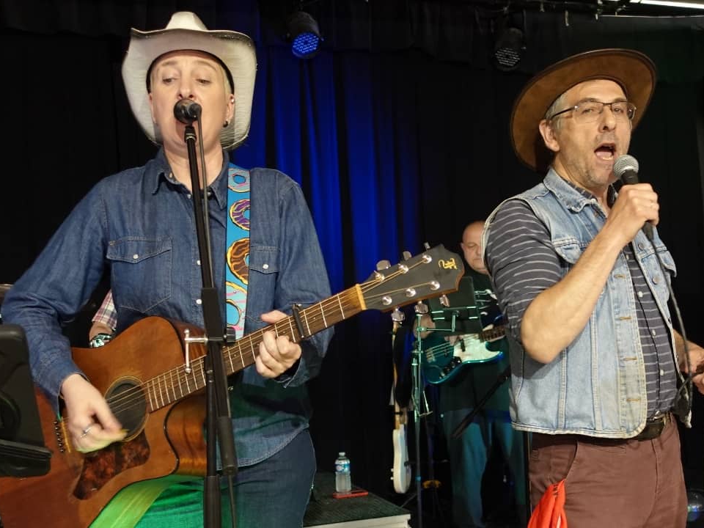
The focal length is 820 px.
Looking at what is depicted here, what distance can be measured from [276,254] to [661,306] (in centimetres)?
116

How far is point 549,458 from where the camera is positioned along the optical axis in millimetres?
2335

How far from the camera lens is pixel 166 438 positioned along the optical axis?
234 centimetres

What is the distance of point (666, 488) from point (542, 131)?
1215 millimetres

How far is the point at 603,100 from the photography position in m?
2.64

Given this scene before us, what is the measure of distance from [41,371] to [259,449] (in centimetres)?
69

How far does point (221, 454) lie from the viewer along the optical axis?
71.4 inches

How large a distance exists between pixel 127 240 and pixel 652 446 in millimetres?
1649

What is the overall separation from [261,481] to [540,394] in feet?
2.72

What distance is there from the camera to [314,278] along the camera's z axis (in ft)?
7.93

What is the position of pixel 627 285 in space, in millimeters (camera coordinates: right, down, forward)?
(808, 63, 2385)

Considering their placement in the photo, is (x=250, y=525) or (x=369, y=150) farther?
(x=369, y=150)

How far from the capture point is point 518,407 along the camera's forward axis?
2426mm

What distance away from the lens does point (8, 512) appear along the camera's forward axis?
2604mm

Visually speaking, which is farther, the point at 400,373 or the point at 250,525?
the point at 400,373

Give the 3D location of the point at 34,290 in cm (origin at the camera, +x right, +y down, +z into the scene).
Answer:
(-96, 8, 249)

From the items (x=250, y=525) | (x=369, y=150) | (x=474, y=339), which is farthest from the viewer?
(x=369, y=150)

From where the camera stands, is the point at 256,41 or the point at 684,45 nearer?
the point at 256,41

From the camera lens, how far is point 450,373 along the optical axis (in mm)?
6229

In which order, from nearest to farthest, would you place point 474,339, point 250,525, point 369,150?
point 250,525 < point 474,339 < point 369,150

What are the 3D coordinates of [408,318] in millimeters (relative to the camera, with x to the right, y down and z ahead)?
(486, 473, 7078)

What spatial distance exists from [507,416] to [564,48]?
12.6ft

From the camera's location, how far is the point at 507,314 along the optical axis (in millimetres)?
2351
